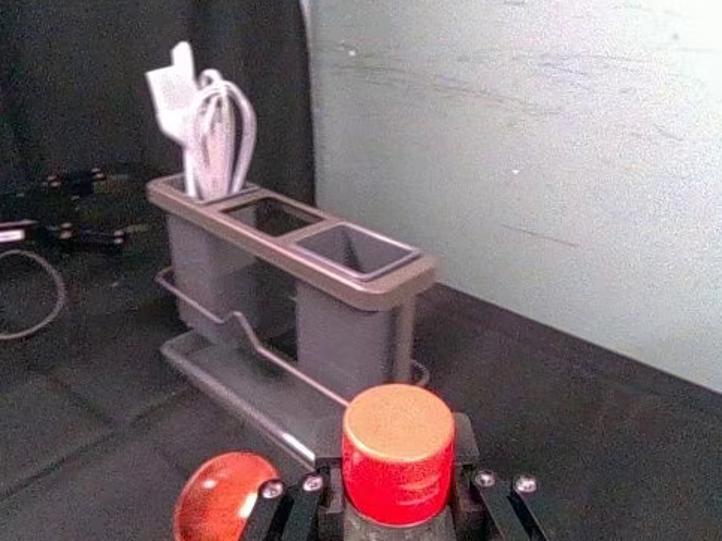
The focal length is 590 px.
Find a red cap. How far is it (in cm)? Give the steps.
Location: (398, 455)
Edges: (399, 384), (399, 528)
Size in the image = 528 − 384 = 144 px
Actual size ≈ 3.0 cm
Distance from the camera = focal length × actual size ÷ size in the image = 590 × 3.0 ÷ 144 = 12.3 cm
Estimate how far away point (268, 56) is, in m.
1.035
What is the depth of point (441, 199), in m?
0.977
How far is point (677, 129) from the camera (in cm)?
71.5
